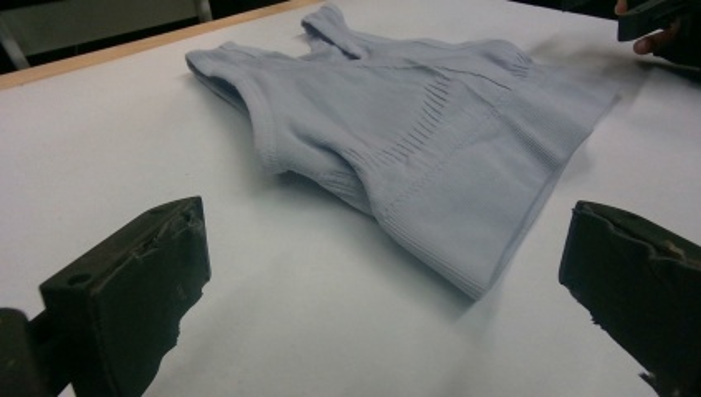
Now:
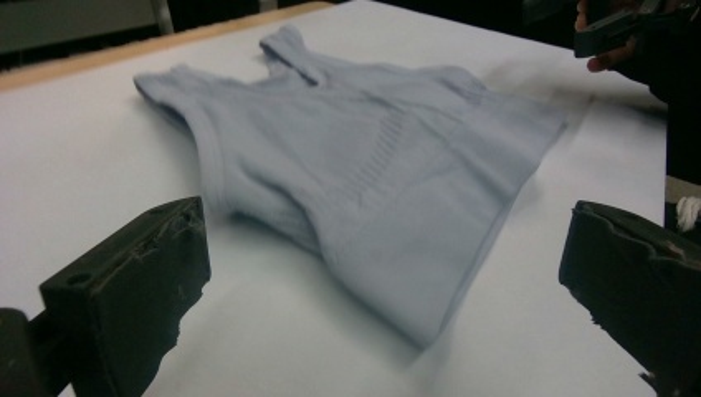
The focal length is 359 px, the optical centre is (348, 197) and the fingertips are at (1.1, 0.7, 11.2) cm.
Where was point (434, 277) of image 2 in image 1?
[483, 235]
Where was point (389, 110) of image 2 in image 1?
[434, 77]
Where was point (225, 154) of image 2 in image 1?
[276, 118]
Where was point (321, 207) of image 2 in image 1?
[370, 166]
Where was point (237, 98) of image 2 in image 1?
[284, 69]
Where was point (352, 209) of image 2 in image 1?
[400, 169]
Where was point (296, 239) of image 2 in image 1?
[344, 197]
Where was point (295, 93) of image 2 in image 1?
[340, 63]
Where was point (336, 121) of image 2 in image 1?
[381, 88]
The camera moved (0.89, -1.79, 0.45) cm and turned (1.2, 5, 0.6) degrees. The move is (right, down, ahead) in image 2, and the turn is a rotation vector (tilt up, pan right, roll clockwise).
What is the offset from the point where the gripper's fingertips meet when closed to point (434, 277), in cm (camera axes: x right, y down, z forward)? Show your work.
Same point in image 1: (483, 235)
Lens distortion: small
Without the rotation = (483, 235) rotated by (-1.2, -5, -0.6) degrees = (449, 240)
Shift in y = 240 - 277 = -37 px
Pixels from centre = 240 - 197 = 43 px
Depth = (focal length * move down - pixels from centre * move ahead) / shift = (359 * (-1.79) - 43 * 0.45) / (-37) = (-642.61 - 19.35) / (-37) = -661.96 / (-37) = 17.9 cm
Right of the camera = (x - centre x) * depth / focal length = (434 - 348) * 17.9 / 359 = 4.3 cm
Down from the camera = (y - centre y) * depth / focal length = (277 - 197) * 17.9 / 359 = 4.0 cm
Offset = (right, down, depth) - fingertips = (4.3, 4.0, 17.9) - (1.1, 0.7, 11.2) = (3.2, 3.3, 6.7) cm
Would closing now pinch that exact spot? no
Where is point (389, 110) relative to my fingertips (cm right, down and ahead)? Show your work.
Same point in image 1: (434, 77)
Lens distortion: small
Without the rotation = (434, 77) rotated by (-1.2, -5, -0.6) degrees = (400, 87)
Shift in y = 87 - 110 = -23 px
Pixels from centre = 87 - 197 = -110 px
Depth = (focal length * move down - pixels from centre * move ahead) / shift = (359 * (-1.79) - (-110) * 0.45) / (-23) = (-642.61 - (-49.5)) / (-23) = -593.11 / (-23) = 25.8 cm
Right of the camera = (x - centre x) * depth / focal length = (389 - 348) * 25.8 / 359 = 2.9 cm
Down from the camera = (y - centre y) * depth / focal length = (110 - 197) * 25.8 / 359 = -6.3 cm
Offset = (right, down, depth) - fingertips = (2.9, -6.3, 25.8) - (1.1, 0.7, 11.2) = (1.8, -7.0, 14.6) cm
Would closing now pinch that exact spot? no
